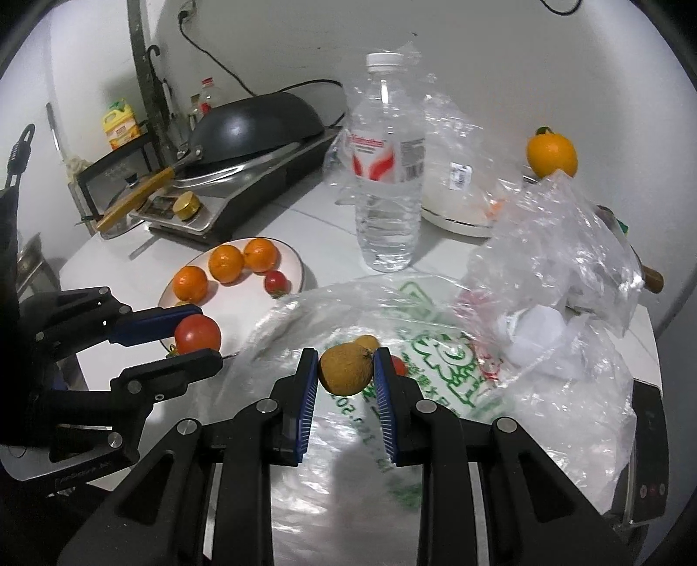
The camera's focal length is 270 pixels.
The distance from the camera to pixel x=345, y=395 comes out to 112 mm.
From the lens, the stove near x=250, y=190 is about 360 mm away.
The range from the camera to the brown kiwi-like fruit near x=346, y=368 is 110 mm.
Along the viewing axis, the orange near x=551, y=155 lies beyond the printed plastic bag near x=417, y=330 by 53 mm.
